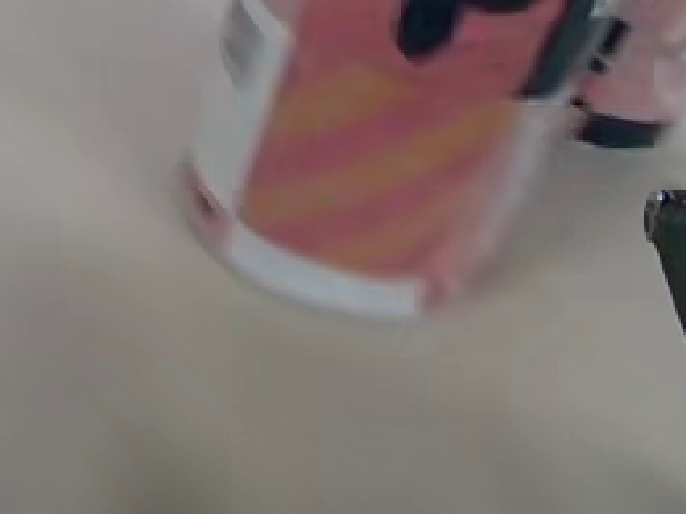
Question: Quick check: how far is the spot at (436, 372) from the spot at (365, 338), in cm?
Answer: 1.4 cm

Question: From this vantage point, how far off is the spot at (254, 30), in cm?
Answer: 17.1 cm

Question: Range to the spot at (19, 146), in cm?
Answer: 19.4 cm

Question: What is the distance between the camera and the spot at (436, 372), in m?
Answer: 0.189 m

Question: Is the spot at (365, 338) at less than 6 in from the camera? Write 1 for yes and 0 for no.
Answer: 0

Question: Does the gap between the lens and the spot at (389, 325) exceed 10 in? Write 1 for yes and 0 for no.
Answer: 0

